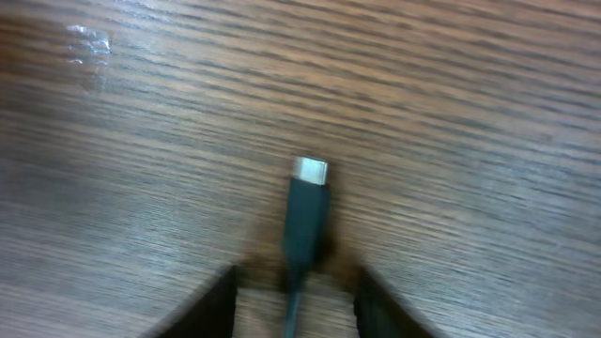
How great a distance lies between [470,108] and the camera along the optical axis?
0.264 ft

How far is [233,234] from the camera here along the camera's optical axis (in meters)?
0.096

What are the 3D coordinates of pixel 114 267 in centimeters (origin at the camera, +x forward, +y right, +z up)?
(10.2, -6.2, -3.4)

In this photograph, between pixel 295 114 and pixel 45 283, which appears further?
pixel 45 283

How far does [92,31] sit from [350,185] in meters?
0.084

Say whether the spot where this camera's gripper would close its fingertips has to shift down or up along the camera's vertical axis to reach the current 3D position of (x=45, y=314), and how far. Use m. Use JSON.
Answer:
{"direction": "down", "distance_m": 0.019}

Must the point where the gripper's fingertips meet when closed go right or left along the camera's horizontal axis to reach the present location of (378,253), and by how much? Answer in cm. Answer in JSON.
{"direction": "right", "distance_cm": 2.5}

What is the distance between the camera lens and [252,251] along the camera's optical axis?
97mm

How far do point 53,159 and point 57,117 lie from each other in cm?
1.3

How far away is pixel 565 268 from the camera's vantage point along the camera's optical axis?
0.090 m

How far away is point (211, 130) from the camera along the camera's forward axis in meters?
0.087

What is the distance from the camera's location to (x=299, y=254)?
3.60 inches

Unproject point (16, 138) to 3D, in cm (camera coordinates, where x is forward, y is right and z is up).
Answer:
(9.3, -8.6, 0.9)

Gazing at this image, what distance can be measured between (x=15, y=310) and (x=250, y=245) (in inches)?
3.68

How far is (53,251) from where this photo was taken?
102 mm

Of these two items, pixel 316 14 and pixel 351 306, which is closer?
pixel 316 14

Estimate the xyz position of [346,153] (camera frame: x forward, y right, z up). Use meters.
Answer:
(0.086, 0.014, 0.004)

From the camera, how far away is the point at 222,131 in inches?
3.44

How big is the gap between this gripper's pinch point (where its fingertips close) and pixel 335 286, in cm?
1.3

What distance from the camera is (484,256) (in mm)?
91

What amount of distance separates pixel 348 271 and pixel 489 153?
0.054 meters

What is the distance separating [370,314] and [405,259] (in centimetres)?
2.4

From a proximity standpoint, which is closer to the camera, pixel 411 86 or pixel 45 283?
pixel 411 86

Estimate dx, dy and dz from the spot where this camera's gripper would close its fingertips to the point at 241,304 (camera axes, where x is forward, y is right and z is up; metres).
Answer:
(0.008, -0.019, -0.011)

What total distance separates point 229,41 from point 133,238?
6.9 centimetres
